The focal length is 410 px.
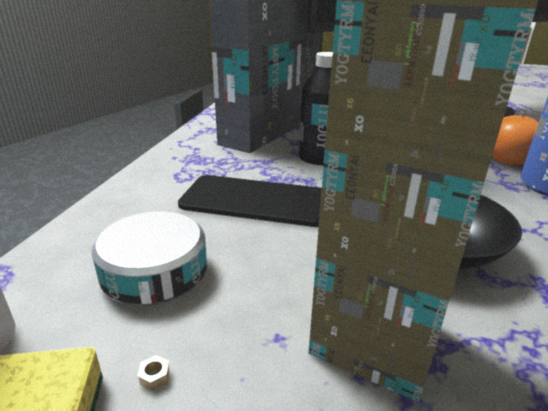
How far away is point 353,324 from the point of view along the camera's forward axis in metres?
0.233

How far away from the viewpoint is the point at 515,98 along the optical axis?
85.1 centimetres

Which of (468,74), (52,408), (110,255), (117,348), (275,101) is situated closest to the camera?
(468,74)

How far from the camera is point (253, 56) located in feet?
1.664

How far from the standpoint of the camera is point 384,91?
16.9 centimetres

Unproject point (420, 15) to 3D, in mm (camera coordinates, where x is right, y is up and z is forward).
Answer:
(54, 70, 151)

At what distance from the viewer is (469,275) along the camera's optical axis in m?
0.336

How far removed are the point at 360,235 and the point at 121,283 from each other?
17.6 cm

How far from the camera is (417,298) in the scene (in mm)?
205

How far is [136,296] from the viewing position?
290mm

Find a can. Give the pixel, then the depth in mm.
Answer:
(150, 258), 292 mm

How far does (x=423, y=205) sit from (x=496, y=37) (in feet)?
0.236

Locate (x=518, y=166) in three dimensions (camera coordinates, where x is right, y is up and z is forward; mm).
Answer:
(321, 51, 536)

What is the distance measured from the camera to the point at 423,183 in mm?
178

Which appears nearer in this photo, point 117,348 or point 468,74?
point 468,74

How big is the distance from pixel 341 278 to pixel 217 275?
13.8 centimetres

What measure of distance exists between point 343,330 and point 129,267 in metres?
0.151

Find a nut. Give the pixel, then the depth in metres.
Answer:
(157, 378), 0.236 metres

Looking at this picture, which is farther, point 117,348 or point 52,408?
point 117,348
